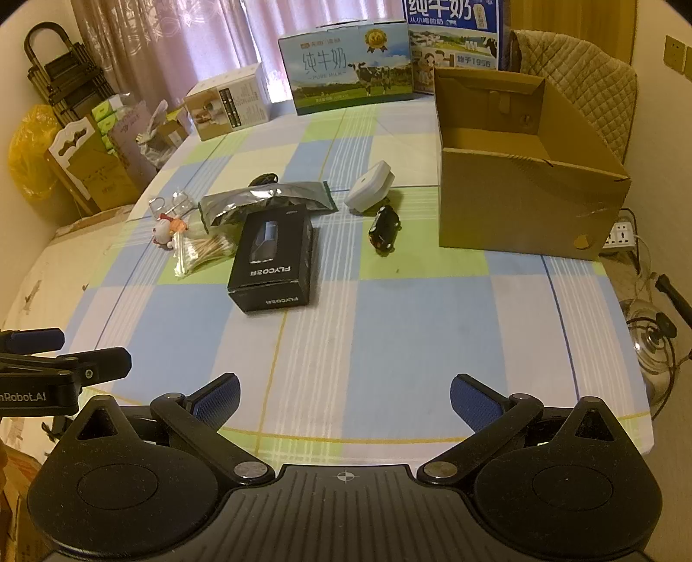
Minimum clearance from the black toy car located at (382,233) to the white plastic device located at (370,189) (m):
0.014 meters
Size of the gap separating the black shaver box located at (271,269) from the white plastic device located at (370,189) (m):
0.058 meters
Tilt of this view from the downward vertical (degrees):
39 deg
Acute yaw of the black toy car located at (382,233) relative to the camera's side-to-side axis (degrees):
70 deg
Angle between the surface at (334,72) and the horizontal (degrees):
89 deg
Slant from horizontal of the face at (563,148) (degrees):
88 deg
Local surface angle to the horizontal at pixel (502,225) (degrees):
90 deg
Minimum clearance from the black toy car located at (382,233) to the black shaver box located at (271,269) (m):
0.064 meters
